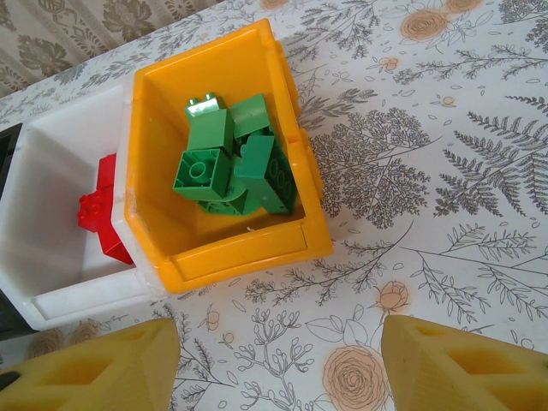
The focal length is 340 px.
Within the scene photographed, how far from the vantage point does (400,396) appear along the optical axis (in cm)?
8.3

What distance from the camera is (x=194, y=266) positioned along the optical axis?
0.741 feet

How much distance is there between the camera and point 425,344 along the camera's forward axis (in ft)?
0.24

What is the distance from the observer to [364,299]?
0.22 meters

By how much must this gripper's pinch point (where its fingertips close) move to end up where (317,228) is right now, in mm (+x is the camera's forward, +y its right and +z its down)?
(112, 24, -22)

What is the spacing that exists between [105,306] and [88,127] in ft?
0.55

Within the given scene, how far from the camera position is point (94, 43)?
1.525 ft

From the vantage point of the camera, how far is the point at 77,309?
0.810ft

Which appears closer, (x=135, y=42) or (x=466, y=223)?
(x=466, y=223)

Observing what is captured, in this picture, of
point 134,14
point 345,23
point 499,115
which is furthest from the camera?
point 134,14

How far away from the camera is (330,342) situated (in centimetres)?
21.6

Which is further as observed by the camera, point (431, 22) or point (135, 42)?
point (135, 42)

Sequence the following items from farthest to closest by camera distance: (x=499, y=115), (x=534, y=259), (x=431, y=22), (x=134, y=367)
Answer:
(x=431, y=22)
(x=499, y=115)
(x=534, y=259)
(x=134, y=367)

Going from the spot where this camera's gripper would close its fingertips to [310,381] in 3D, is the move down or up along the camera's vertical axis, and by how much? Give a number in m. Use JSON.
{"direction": "down", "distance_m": 0.076}

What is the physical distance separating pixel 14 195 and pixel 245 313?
0.686 ft

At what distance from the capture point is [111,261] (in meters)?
0.30

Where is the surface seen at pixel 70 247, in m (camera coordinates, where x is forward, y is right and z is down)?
(0.301, -0.187, 0.039)

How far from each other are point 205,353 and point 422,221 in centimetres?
18.0

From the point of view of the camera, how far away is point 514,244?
0.21 metres

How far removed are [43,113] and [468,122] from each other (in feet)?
1.18

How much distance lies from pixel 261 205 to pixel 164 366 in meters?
0.19

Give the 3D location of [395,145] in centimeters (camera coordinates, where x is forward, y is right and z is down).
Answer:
(26.3, 9.3, -4.7)

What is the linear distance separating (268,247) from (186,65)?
6.50 inches

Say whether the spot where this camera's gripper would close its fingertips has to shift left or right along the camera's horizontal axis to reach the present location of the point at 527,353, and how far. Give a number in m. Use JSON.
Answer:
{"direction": "right", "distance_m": 0.050}

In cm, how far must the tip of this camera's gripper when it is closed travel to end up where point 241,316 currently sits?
15.8

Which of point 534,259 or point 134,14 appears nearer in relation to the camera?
point 534,259

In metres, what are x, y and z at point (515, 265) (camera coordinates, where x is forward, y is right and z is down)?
(0.202, 0.146, 0.037)
